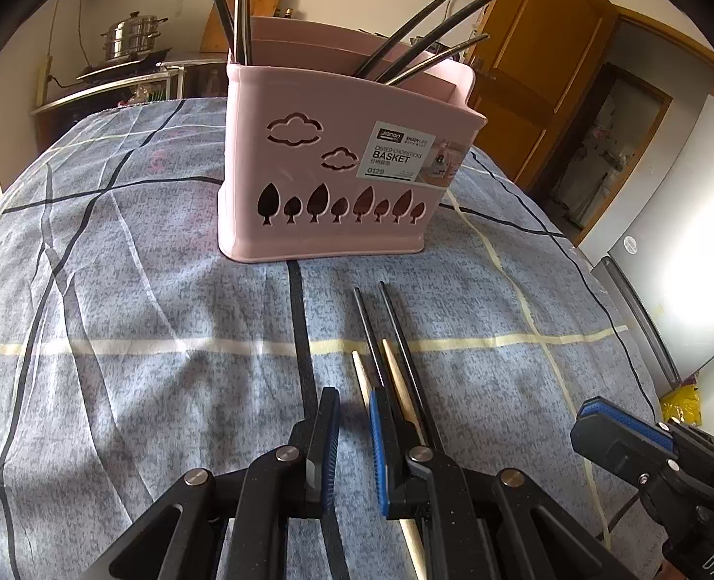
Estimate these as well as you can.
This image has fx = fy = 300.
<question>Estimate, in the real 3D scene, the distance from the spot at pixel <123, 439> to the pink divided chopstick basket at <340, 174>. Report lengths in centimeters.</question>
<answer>Best guess: 16.3cm.</answer>
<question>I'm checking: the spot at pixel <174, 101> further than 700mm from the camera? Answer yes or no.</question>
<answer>no</answer>
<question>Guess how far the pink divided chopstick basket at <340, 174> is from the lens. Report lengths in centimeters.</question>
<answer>Its depth is about 15.1cm.</answer>
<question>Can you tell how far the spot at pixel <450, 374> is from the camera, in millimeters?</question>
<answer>Estimated at 151mm.</answer>
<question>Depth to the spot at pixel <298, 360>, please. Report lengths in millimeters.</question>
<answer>The camera is 133mm from the spot at pixel <298, 360>.</answer>
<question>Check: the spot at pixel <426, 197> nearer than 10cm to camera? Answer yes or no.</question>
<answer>no</answer>
